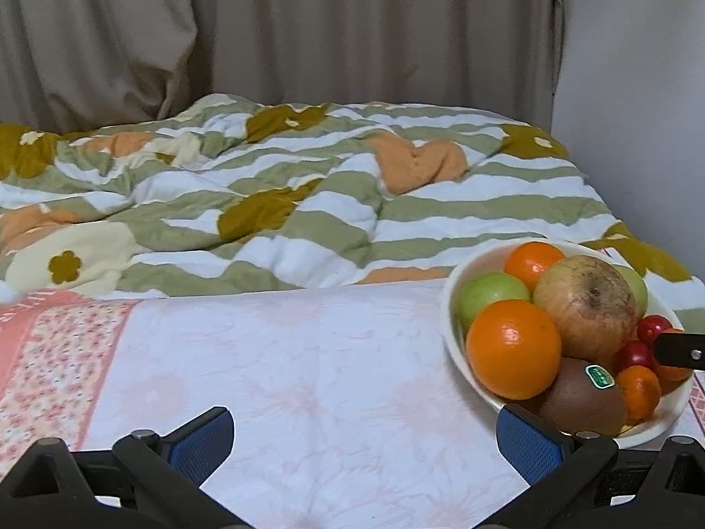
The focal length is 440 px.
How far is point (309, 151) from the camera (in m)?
0.926
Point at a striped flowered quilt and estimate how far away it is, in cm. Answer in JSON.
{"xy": [235, 194], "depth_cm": 80.0}
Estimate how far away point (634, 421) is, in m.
0.244
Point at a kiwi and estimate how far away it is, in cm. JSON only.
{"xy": [575, 405], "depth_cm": 23.0}
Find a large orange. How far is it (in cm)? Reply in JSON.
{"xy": [513, 342], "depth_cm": 23.0}
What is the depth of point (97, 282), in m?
0.645
